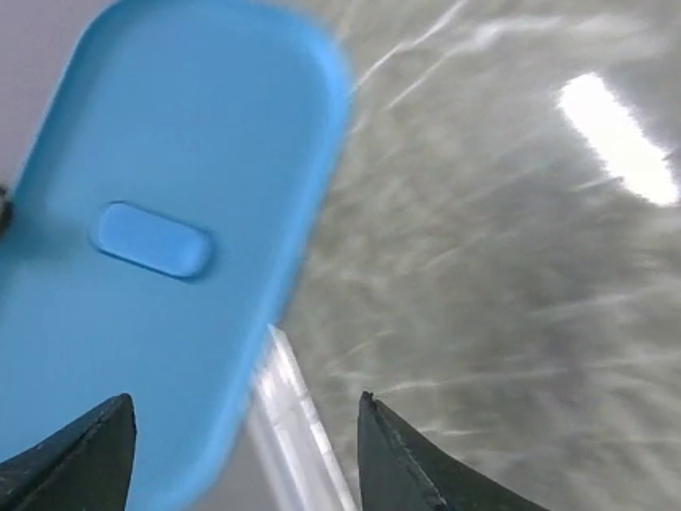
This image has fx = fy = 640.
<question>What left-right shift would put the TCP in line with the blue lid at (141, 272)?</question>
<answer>left by 0.04 meters</answer>
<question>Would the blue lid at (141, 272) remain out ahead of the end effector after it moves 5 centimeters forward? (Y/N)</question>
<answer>Y</answer>
